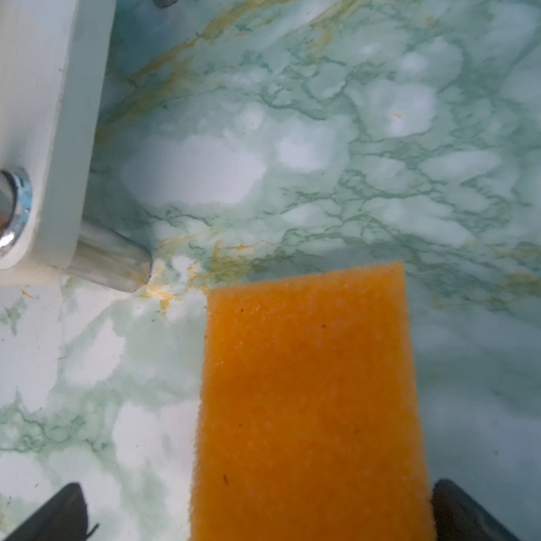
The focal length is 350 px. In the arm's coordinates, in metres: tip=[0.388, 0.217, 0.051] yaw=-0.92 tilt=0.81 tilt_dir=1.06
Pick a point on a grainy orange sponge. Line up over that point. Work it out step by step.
Grainy orange sponge: at (311, 517)
Spot straight below the gripper: (252, 500)
Error right in the picture ≈ 0.015 m
Error up in the picture ≈ -0.003 m
Picture right, in the arm's axes = (cos(yaw), sin(yaw)) = (cos(-0.92), sin(-0.92)) = (0.606, -0.796)
Picture up, in the arm's axes = (-sin(yaw), cos(yaw)) = (0.796, 0.606)
Move = error right × picture right + error up × picture up = 0.015 × (0.606, -0.796) + (-0.003) × (0.796, 0.606) = (0.007, -0.014) m
New position = tip + move = (0.388, 0.217) + (0.007, -0.014) = (0.395, 0.203) m
Length of the move = √(0.007² + (-0.014)²) = 0.016 m
Lined up already (within 0.02 m)? 0.016 < 0.02, so yes
